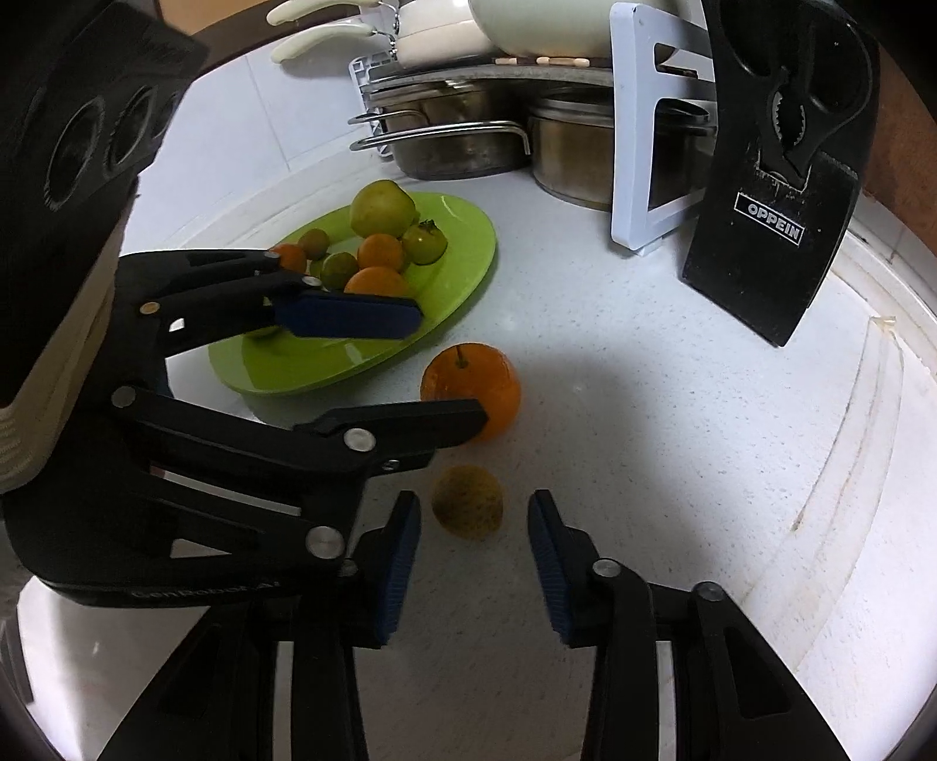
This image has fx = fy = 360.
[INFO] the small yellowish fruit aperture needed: 1.0 inches
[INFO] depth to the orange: 5.3 inches
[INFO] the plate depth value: 8.5 inches
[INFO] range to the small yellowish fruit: 4.7 inches
